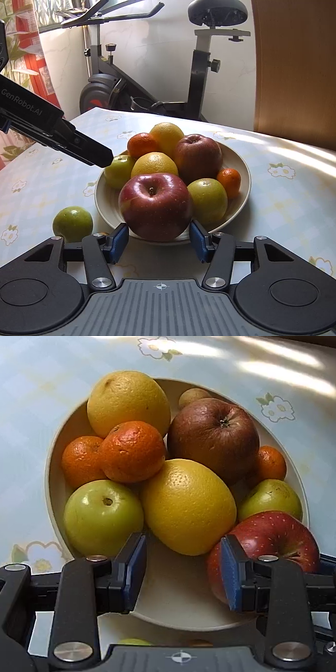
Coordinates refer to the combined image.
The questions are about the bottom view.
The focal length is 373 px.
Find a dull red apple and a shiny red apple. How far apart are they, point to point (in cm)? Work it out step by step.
Dull red apple: pixel (214, 439), depth ≈ 24.5 cm
Shiny red apple: pixel (269, 541), depth ≈ 20.3 cm
Offset in the image plane ≈ 6.5 cm
Depth offset = 24.5 − 20.3 = 4.2 cm
Total distance = √(offset in the image plane² + depth offset²) = √(6.5² + 4.2²) = 7.7 cm
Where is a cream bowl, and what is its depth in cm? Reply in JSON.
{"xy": [53, 466], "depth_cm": 22.4}
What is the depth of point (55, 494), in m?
0.22
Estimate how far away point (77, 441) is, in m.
0.23
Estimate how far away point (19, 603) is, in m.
0.08
